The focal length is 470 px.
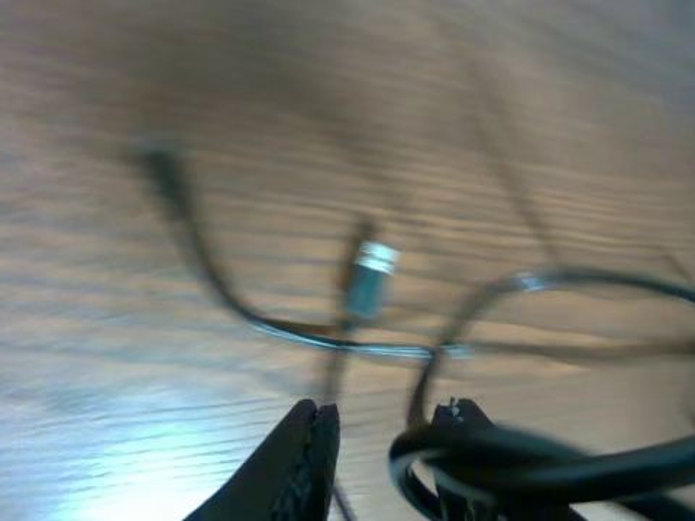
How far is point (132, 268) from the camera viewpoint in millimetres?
198

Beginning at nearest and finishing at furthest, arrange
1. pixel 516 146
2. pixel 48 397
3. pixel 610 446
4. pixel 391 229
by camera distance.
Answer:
pixel 48 397, pixel 391 229, pixel 516 146, pixel 610 446

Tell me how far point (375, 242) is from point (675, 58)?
0.281m

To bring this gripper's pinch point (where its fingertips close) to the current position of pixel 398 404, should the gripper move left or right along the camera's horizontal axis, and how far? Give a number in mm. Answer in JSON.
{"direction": "right", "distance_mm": 20}

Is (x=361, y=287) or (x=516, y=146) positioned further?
(x=516, y=146)

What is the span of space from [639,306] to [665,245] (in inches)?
2.04

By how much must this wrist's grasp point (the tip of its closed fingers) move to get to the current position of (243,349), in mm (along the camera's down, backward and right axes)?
(6, -119, -52)

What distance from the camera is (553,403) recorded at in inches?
11.12

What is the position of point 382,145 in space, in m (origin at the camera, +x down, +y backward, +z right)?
(-0.058, -0.239, 0.018)

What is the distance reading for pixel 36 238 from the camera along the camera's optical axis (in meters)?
0.186

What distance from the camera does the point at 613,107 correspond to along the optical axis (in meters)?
0.301

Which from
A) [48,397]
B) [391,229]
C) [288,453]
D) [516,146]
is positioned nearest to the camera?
[288,453]

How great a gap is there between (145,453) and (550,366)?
225mm

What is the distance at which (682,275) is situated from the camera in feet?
1.082

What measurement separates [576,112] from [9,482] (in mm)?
341

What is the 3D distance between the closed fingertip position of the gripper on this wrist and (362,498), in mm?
165

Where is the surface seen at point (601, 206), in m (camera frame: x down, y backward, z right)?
(-0.036, -0.298, 0.168)

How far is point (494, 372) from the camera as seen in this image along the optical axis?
10.44 inches

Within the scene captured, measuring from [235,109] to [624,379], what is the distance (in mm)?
297

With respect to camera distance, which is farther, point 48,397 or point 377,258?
point 377,258

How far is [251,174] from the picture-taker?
215 millimetres

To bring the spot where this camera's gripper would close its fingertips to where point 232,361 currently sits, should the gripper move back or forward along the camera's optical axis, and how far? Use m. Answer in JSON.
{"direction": "forward", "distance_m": 0.117}

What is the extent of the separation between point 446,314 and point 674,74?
260 mm

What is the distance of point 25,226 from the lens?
184 mm

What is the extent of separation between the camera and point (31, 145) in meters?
0.185

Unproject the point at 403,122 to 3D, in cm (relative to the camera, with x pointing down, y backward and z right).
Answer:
(-7.2, -24.3, 2.9)
